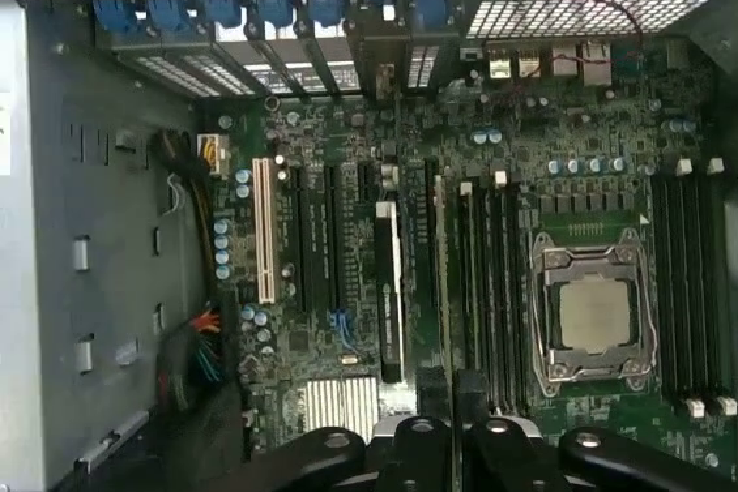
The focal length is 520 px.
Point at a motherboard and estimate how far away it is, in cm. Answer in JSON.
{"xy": [510, 229], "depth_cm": 32.2}
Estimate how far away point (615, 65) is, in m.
0.32
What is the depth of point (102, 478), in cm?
18.5
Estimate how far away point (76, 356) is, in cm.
18.9
